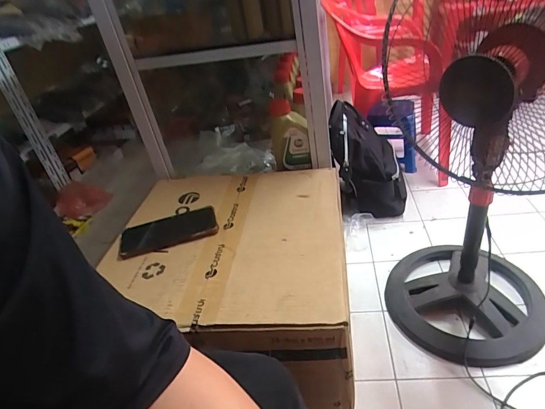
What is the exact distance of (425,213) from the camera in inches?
53.69

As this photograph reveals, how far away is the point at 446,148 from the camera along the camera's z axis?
53.27 inches

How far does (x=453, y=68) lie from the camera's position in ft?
1.845

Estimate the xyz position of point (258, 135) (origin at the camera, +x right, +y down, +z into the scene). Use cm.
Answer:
(-3.9, -20.3, 108.7)

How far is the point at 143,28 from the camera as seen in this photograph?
2.366 feet

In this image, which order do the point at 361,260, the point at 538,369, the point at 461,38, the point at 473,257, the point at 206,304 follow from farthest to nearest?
the point at 461,38 → the point at 361,260 → the point at 473,257 → the point at 538,369 → the point at 206,304

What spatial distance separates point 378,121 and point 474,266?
825mm

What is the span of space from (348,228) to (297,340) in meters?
0.890

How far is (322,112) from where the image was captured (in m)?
0.961

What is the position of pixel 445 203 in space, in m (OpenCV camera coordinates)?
(0.688, -0.004, 1.408)

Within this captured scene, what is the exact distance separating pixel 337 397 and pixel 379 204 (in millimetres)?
923

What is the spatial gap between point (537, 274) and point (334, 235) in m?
0.853

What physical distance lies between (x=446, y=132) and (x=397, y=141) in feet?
1.719

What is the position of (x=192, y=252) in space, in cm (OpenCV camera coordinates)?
(-13.0, 7.9, 61.6)

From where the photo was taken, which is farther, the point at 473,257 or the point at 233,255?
the point at 473,257

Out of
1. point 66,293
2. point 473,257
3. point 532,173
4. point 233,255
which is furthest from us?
point 473,257

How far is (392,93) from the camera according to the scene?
1606 millimetres

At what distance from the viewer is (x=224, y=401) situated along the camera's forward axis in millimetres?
294

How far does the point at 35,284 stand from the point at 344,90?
2.703 m

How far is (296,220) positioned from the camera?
0.652 m

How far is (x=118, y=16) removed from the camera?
0.724 meters
